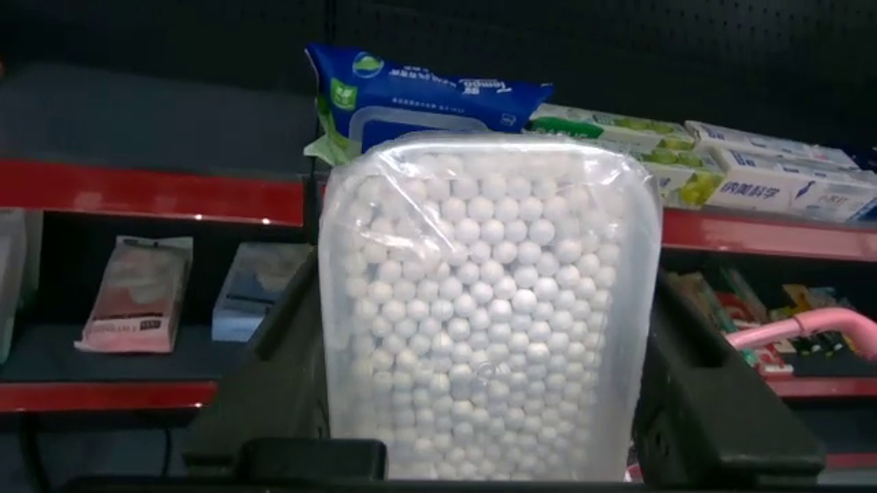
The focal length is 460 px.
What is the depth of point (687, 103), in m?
0.72
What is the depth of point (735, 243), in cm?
52.0
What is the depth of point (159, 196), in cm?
39.6
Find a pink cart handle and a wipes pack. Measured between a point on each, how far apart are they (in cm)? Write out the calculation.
Pink cart handle: at (811, 322), depth ≈ 49.6 cm
Wipes pack: at (385, 100), depth ≈ 35.7 cm
Difference in the image plane ≈ 49.2 cm
Depth difference = 49.6 - 35.7 = 13.9 cm
Distance = sqrt(difference in the image plane^2 + depth difference^2) = sqrt(49.2^2 + 13.9^2) = 51.1 cm
